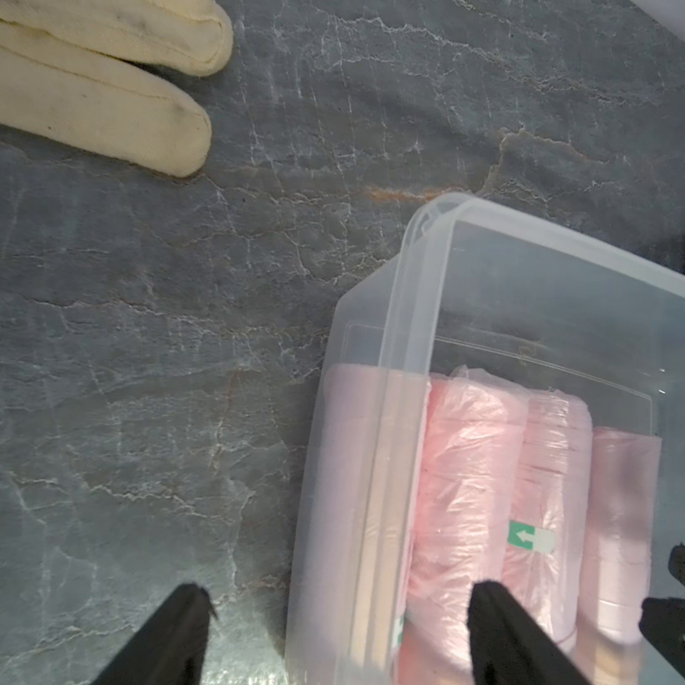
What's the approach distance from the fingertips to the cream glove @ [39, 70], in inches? 4.7 inches
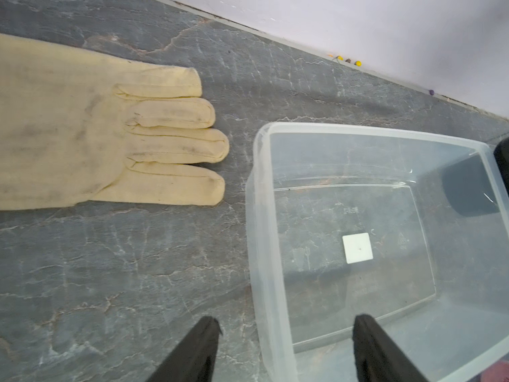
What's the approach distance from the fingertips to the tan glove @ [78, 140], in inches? 4.7 inches
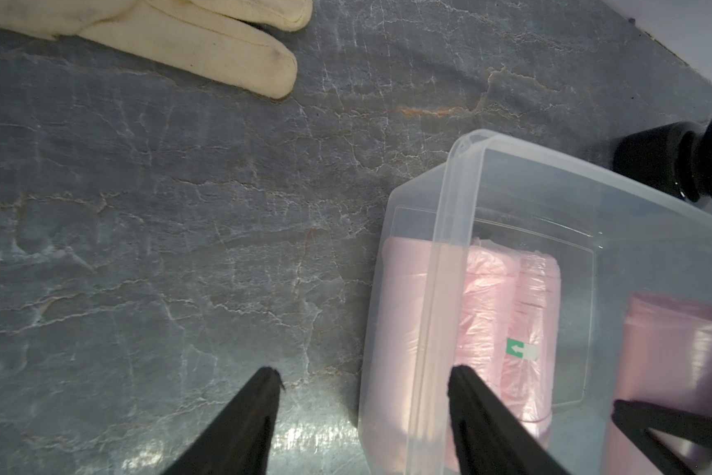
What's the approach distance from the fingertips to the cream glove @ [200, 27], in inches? 4.8 inches
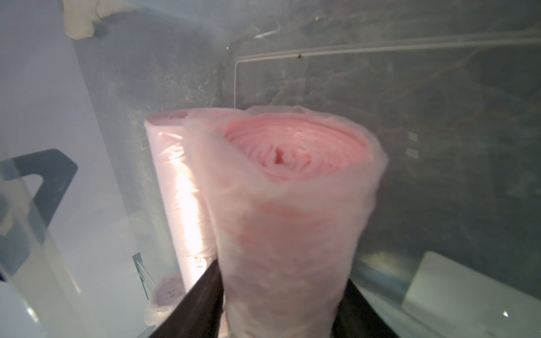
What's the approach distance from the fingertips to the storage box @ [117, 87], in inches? 6.5 inches
